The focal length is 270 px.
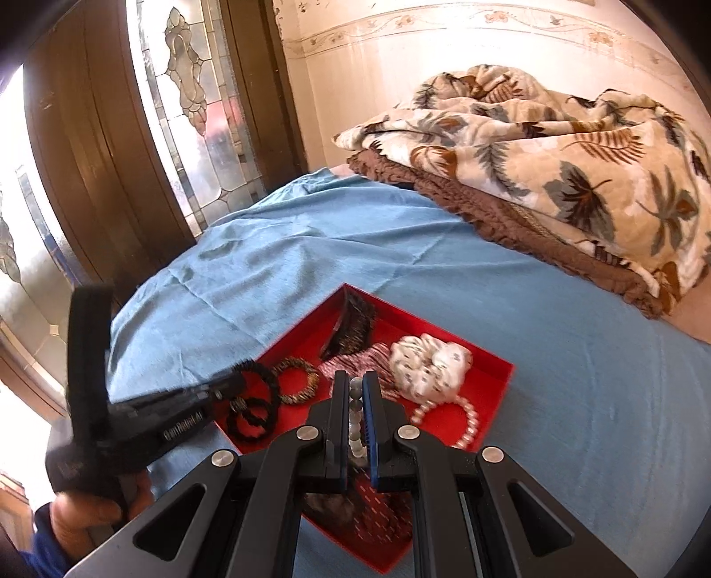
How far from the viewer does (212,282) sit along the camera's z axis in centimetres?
45.3

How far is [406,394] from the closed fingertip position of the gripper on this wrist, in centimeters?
15.0

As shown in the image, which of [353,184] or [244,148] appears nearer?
[353,184]

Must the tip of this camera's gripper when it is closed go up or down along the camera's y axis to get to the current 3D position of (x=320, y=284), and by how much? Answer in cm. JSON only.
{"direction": "up", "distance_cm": 7.2}

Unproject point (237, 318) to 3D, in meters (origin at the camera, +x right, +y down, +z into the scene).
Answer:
(-0.169, 0.017, 0.383)

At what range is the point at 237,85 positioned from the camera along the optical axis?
699 millimetres

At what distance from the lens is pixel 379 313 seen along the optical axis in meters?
0.343

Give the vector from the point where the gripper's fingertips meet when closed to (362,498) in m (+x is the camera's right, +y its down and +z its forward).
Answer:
(0.008, 0.100, 0.032)

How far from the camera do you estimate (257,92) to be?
768 mm

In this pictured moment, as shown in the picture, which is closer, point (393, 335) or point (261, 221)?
point (393, 335)

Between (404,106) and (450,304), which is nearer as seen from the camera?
(450,304)

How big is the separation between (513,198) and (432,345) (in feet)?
1.024

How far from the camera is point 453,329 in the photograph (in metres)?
0.332

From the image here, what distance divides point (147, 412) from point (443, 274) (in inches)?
15.72

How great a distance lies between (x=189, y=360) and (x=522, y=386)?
17.01 inches

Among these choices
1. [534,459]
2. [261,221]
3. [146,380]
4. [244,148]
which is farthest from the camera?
[244,148]

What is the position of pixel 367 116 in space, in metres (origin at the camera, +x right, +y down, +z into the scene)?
(0.064, -0.717, 0.845)

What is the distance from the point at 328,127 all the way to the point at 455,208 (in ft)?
2.741

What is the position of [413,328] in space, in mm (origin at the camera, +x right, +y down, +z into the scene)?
(74, 25, 317)

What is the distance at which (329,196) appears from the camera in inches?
23.12

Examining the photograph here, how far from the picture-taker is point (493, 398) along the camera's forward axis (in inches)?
9.92

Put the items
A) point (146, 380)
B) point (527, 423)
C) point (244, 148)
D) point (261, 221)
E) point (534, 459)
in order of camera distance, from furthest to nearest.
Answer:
point (244, 148)
point (261, 221)
point (146, 380)
point (527, 423)
point (534, 459)

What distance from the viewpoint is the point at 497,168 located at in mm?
373

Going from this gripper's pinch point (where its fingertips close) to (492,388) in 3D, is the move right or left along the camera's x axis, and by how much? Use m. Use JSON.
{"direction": "right", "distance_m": 0.153}

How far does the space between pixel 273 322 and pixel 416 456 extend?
33.0cm

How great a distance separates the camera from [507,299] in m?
0.351

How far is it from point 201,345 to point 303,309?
0.531 ft
